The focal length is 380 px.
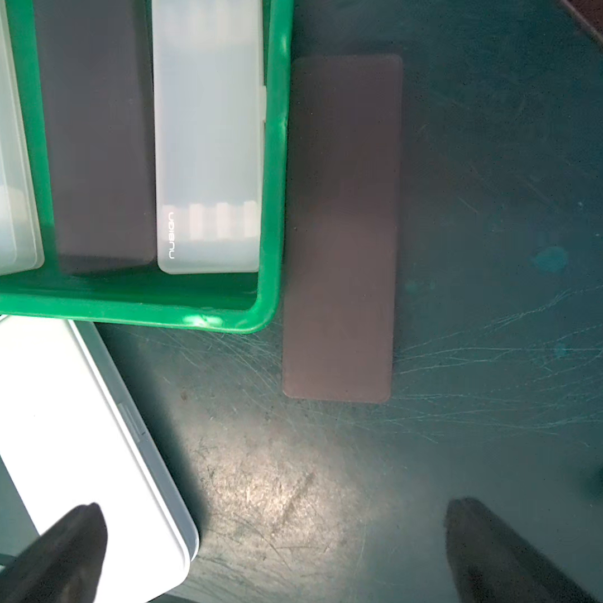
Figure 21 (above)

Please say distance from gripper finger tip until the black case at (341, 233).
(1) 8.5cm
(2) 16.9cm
2
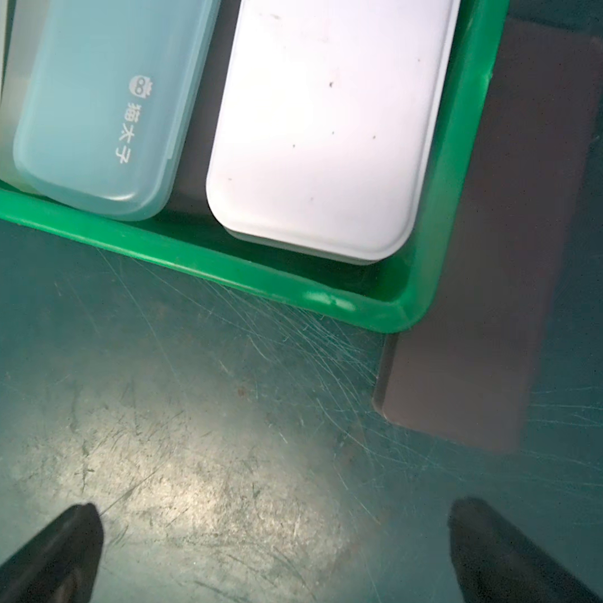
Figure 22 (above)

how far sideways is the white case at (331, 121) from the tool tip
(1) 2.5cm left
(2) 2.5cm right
2
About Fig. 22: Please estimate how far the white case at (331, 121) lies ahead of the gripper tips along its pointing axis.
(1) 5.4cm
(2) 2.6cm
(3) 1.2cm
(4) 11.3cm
4
